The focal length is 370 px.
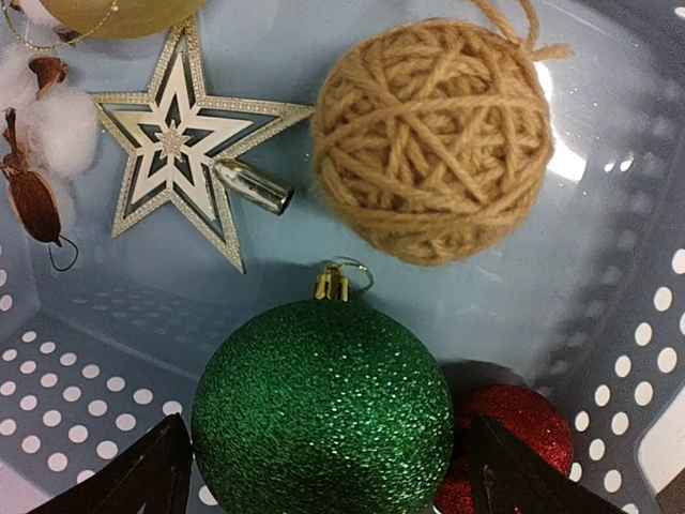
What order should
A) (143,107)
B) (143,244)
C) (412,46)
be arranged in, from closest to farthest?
(412,46)
(143,107)
(143,244)

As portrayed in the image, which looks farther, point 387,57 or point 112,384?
point 112,384

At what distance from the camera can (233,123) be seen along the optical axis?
0.104 m

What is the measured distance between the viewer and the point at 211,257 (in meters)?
0.128

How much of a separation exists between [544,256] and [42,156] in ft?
0.593

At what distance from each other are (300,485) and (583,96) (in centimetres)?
13.8

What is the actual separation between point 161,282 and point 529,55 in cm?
15.5

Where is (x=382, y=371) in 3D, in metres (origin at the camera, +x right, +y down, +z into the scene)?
(0.012, 0.029, 0.086)

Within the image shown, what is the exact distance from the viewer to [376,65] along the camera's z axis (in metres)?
0.062

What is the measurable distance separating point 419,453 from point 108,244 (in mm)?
137

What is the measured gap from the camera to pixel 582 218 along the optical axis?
4.14 inches

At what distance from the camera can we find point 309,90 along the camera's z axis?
10.1 centimetres

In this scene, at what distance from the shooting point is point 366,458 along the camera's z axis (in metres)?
0.076

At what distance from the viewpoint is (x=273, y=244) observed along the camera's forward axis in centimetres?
12.3

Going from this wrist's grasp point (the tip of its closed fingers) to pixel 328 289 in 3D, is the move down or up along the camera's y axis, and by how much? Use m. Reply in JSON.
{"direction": "up", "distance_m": 0.040}

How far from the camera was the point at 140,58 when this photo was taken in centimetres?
10.0

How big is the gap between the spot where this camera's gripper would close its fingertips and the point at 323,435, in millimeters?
19

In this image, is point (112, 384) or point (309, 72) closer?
point (309, 72)

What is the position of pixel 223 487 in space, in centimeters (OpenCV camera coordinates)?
(-2.9, 6.2, 8.0)

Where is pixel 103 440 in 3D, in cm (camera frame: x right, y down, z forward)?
(-9.2, 7.6, 11.3)

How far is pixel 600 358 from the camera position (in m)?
0.113

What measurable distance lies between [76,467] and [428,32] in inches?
6.93

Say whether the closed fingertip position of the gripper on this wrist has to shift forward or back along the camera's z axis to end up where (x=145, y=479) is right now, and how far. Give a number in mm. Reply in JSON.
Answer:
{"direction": "back", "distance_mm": 28}

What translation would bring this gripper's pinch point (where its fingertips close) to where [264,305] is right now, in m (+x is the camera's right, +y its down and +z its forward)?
(-0.025, -0.033, 0.040)

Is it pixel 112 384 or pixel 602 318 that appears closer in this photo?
pixel 602 318

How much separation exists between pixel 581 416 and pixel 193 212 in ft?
0.550

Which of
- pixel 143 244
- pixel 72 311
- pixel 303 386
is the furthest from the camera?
pixel 72 311
